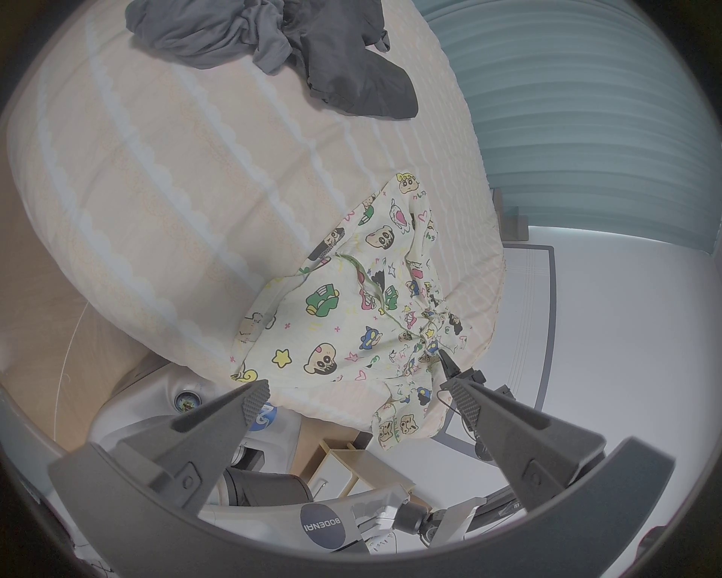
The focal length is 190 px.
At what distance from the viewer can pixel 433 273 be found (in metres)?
0.45

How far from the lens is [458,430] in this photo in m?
0.78

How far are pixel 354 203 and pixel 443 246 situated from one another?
1.117ft

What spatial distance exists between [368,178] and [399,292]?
0.20 metres

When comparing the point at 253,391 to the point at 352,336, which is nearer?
the point at 253,391

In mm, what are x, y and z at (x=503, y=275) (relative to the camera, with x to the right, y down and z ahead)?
(795, -77, 932)

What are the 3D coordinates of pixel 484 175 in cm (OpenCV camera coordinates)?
(74.8, -68.3, 94.9)

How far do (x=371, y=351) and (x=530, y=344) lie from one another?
1.09m

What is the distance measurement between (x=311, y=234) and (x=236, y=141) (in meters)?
0.13

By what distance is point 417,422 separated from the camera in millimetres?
401

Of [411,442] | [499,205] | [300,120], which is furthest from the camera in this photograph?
[499,205]

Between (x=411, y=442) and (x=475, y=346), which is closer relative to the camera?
(x=475, y=346)

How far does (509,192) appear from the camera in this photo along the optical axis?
1288 mm

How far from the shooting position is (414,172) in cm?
37.1

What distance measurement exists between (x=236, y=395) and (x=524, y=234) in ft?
6.19

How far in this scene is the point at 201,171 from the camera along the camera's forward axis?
13.1 cm

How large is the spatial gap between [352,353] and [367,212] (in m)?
0.21

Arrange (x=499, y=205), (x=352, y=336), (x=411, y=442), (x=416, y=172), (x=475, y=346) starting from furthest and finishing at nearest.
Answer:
(x=499, y=205)
(x=411, y=442)
(x=475, y=346)
(x=416, y=172)
(x=352, y=336)

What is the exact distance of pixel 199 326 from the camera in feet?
0.49

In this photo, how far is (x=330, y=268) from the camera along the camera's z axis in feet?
0.74

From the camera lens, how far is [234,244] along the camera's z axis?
0.17 metres

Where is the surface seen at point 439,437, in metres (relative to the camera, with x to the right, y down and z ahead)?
(0.404, 0.759, 0.802)

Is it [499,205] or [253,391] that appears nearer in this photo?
[253,391]
